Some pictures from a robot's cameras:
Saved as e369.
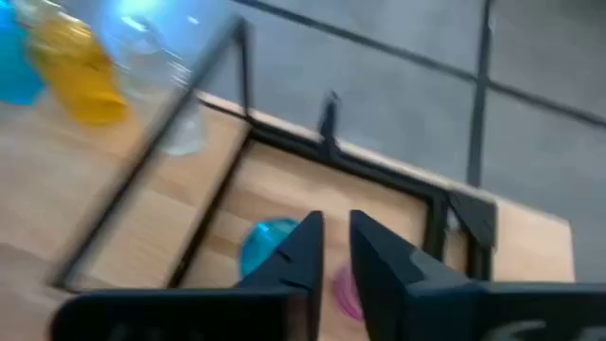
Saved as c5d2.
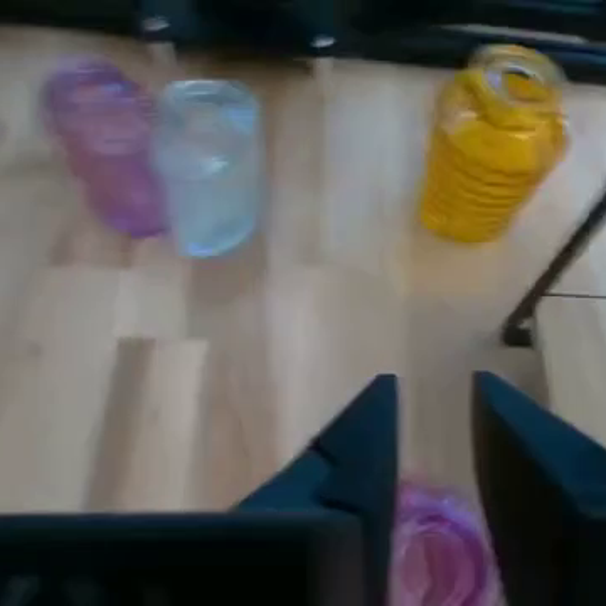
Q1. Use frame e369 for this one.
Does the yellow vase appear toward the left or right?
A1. left

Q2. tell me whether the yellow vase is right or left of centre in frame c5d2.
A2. right

